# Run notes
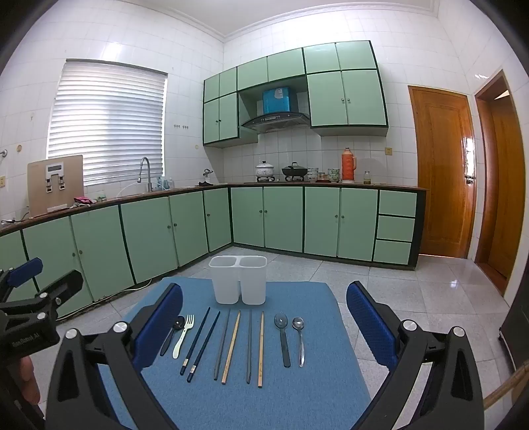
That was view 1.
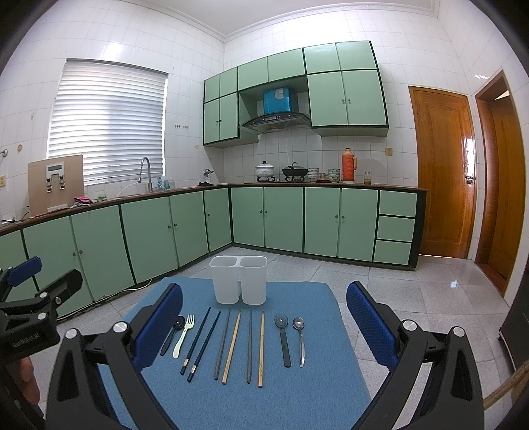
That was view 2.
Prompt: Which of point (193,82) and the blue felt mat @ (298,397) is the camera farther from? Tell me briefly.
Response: point (193,82)

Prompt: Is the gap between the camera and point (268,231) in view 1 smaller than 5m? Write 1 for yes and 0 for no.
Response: 1

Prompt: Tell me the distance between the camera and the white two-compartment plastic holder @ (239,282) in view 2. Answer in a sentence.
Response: I'd say 0.5m.

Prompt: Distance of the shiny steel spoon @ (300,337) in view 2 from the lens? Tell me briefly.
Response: Looks like 0.4m.

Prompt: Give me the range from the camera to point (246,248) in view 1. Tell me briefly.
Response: 2.5m from the camera.

